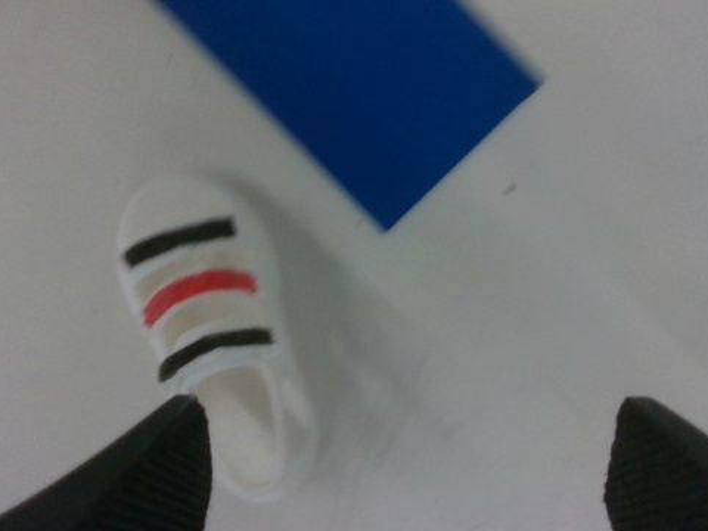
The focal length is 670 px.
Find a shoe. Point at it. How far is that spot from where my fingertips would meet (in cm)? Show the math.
Where the fingertips would meet: pixel (413, 441), depth ≈ 11.9 cm
Shoe: pixel (207, 338), depth ≈ 21.7 cm
Ahead = object depth - fingertip depth = 21.7 - 11.9 = 9.8 cm
Right of the fingertips ≈ -6.2 cm
Down from the fingertips ≈ -0.7 cm
Straight-line distance = √(ahead² + right² + down²) = √(9.8² + (-6.2)² + (-0.7)²) = 11.6 cm
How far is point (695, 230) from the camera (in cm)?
29.2
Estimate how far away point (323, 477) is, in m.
0.272
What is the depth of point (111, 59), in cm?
26.4
